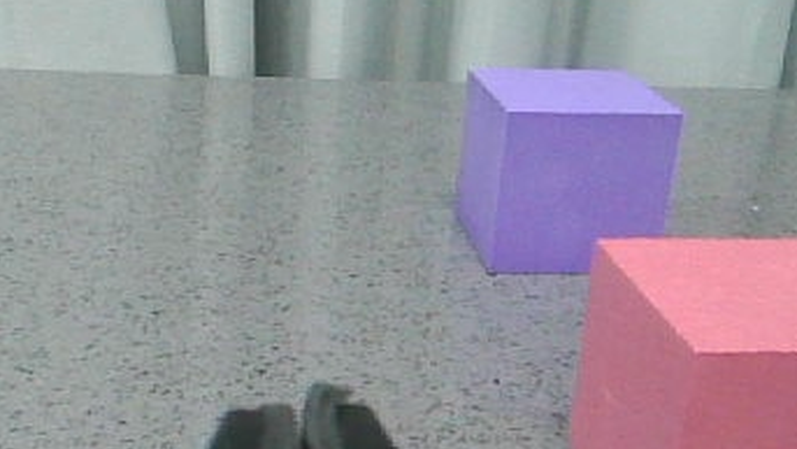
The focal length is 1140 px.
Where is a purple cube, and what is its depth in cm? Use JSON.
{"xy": [568, 150], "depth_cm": 38.7}
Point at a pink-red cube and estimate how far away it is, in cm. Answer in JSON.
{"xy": [770, 408], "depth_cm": 23.2}
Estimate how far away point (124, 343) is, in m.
0.343
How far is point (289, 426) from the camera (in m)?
0.114
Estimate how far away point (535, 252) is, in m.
0.401
